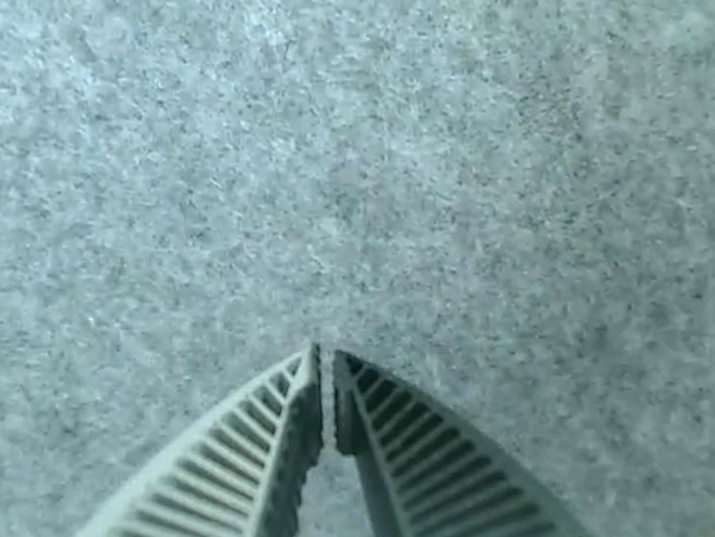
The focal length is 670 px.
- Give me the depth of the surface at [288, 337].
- 16.0 centimetres, roughly.
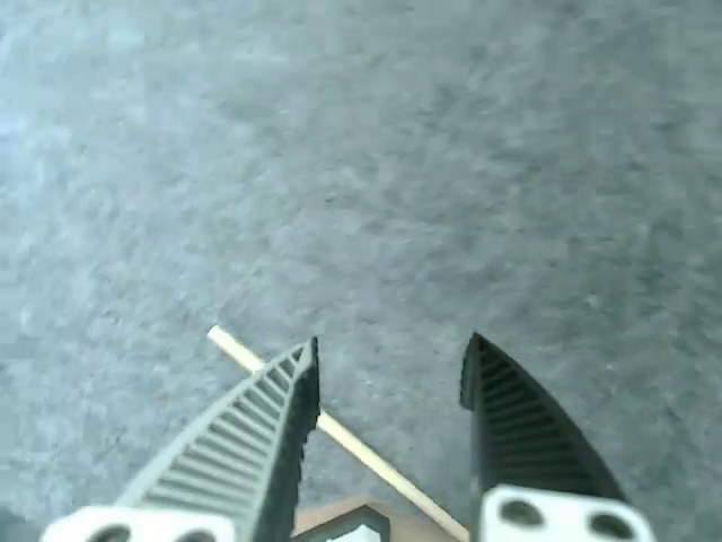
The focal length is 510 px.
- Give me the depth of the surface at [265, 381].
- 10.8 centimetres, roughly.
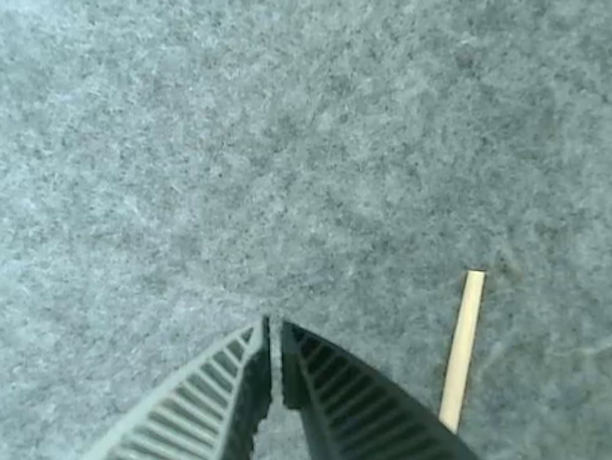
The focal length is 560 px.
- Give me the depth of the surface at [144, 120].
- 14.4 centimetres, roughly.
